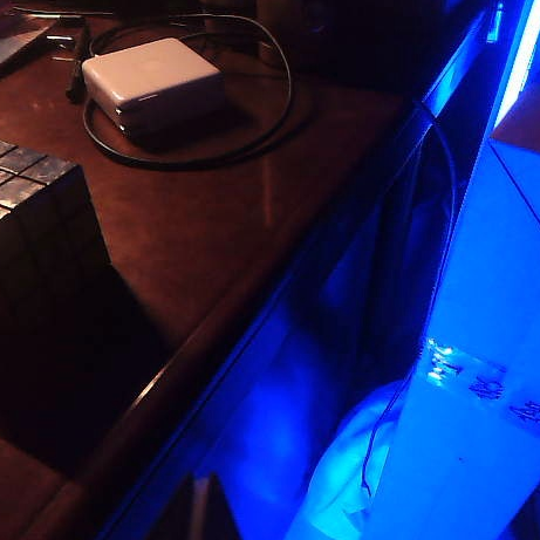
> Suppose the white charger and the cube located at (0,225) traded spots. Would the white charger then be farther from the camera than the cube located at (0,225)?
no
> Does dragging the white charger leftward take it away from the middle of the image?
yes
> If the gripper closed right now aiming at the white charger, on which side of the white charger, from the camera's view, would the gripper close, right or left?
right
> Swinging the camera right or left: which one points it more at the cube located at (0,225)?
left
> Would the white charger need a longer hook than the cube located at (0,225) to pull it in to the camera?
yes
